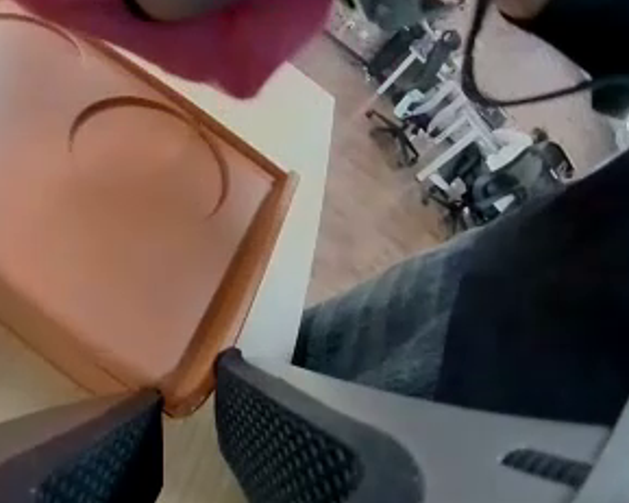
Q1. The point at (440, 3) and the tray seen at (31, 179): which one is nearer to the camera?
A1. It's the tray seen at (31, 179).

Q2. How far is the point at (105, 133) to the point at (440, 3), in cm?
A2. About 19.1 cm.

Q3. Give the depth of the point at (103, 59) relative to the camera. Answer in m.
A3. About 0.140 m from the camera.

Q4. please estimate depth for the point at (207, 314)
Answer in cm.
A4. Roughly 12.4 cm.

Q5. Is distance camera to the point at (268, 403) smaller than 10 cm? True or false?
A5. true

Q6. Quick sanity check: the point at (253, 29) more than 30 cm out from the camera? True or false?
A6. false

